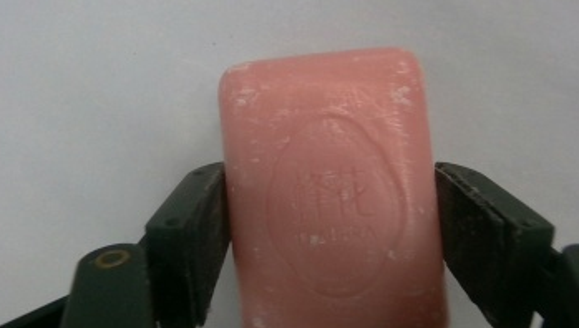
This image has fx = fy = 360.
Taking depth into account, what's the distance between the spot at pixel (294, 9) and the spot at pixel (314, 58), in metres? 0.044m
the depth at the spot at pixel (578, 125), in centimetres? 10.6cm
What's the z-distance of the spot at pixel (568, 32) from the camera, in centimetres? 10.7cm
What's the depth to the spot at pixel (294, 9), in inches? 4.5in
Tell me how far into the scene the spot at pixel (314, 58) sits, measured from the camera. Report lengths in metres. 0.080m
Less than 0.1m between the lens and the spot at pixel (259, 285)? yes
